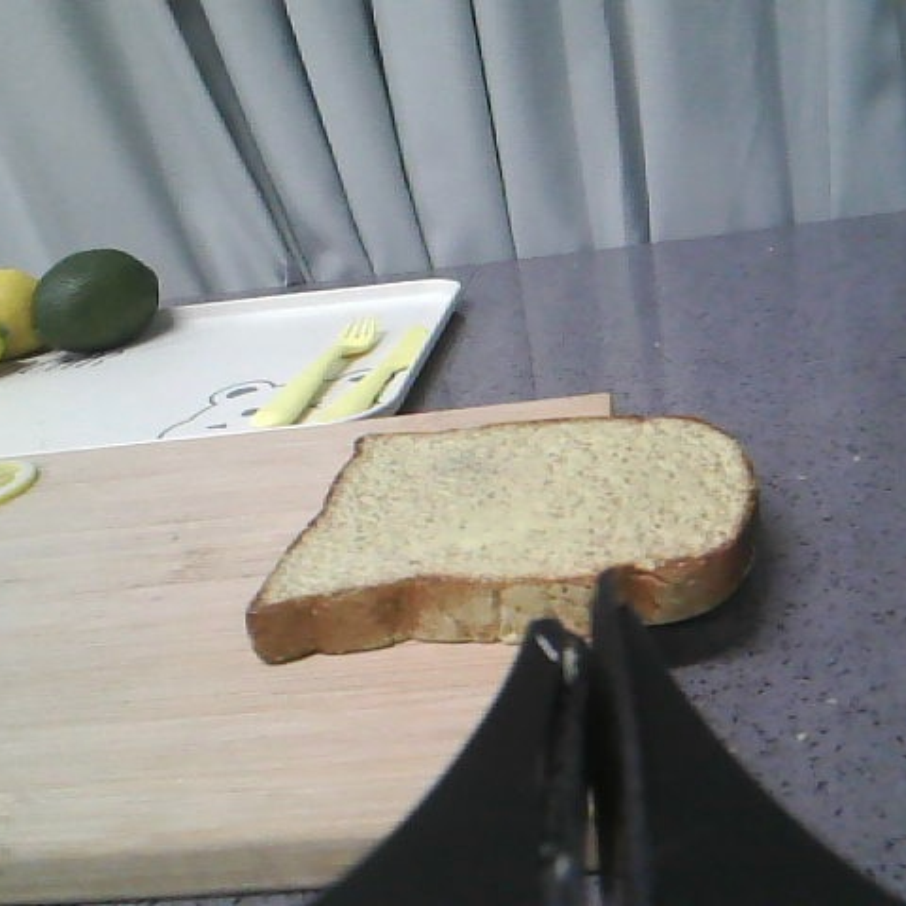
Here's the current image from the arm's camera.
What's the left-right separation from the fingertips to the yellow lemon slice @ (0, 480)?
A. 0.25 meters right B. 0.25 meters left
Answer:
B.
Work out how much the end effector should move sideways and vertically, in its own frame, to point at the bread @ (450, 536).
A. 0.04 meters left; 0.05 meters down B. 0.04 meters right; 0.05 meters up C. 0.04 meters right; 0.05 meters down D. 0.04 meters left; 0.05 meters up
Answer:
A.
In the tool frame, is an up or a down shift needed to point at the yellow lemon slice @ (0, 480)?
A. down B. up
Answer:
A.
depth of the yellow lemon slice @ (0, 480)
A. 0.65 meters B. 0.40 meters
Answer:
B.
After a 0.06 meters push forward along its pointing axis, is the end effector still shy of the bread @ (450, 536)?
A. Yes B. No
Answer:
A.
